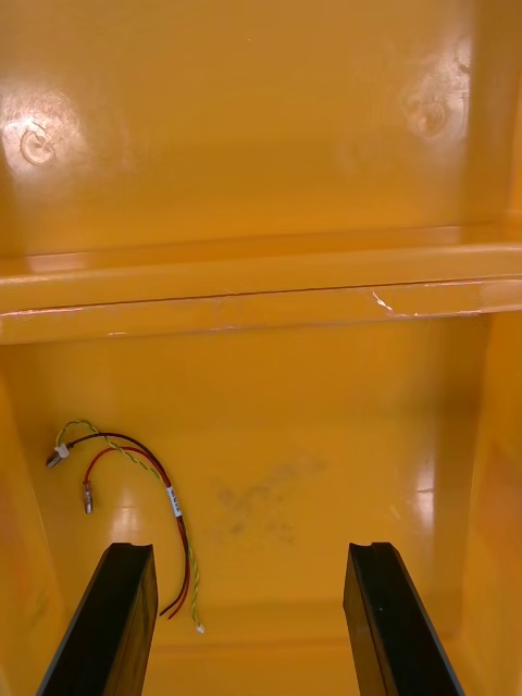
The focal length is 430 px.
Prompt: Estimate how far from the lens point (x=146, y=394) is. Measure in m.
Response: Around 0.270 m.

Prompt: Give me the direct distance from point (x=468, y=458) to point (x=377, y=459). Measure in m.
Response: I'd say 0.060 m.

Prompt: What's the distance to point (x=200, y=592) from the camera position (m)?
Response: Approximately 0.316 m.

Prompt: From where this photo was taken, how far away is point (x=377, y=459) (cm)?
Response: Estimated at 28.4 cm.

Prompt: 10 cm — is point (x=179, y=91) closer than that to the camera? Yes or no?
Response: No.

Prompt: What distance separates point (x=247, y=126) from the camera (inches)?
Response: About 8.8 in from the camera.

